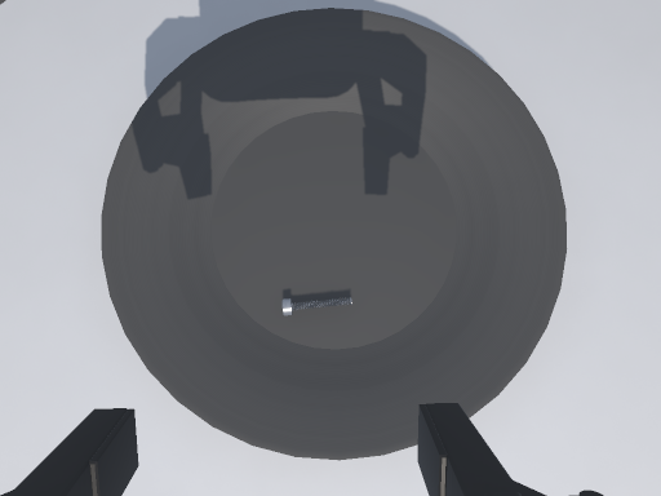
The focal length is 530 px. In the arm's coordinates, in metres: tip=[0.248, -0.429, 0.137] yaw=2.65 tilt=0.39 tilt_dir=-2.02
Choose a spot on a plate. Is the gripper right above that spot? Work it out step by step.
Plate: pixel (333, 211)
Where the gripper would land: (298, 403)
Offset right in the image ≈ 0.016 m
Offset up in the image ≈ 0.089 m
Image right, in the arm's axes = (cos(yaw), sin(yaw)) = (cos(2.65), sin(2.65)) = (-0.882, 0.472)
Image up, in the arm's axes = (-sin(yaw), cos(yaw)) = (-0.472, -0.882)
Move = offset right · image right + offset up · image up = 0.016 · (-0.882, 0.472) + 0.089 · (-0.472, -0.882) = (-0.056, -0.071) m
Target = tip + move = (0.248, -0.429) + (-0.056, -0.071) = (0.192, -0.500) m
Length of the move = √((-0.056)² + (-0.071)²) = 0.090 m
Lined up (within 0.02 m)? 0.090 ≥ 0.02, so no
